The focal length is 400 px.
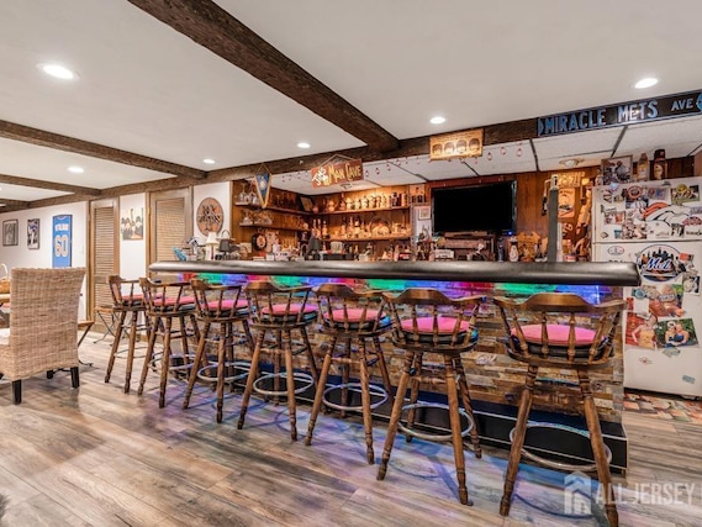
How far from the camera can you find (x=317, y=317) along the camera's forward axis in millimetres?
3058

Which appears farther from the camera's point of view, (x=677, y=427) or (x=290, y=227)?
(x=290, y=227)

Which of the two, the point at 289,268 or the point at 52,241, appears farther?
the point at 52,241

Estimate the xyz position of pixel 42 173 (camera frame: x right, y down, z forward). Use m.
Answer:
(-4.36, -1.27, 5.70)

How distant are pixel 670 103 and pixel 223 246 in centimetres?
416

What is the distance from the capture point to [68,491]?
81.2 inches

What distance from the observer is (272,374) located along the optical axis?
3135 millimetres

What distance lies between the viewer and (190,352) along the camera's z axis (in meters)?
4.00

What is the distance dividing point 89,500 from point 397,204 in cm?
501

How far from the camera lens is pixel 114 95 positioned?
9.98 ft

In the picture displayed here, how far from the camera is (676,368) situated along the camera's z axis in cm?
345

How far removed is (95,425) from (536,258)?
16.2 feet

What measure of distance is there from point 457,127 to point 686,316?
2.65 m

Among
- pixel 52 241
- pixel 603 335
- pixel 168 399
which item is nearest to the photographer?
pixel 603 335

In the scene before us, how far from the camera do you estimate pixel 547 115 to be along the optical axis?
3.36m

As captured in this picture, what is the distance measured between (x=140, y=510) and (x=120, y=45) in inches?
98.3

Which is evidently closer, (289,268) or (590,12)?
(590,12)

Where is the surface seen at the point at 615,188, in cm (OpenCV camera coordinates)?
(252, -72, 370)

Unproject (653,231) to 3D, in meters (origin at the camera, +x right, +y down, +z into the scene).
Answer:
(2.77, -0.29, 3.56)

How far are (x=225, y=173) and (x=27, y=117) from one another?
219 centimetres

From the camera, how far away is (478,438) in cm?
235

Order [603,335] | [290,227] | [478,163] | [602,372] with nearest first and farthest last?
[603,335]
[602,372]
[478,163]
[290,227]

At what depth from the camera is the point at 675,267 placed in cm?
348
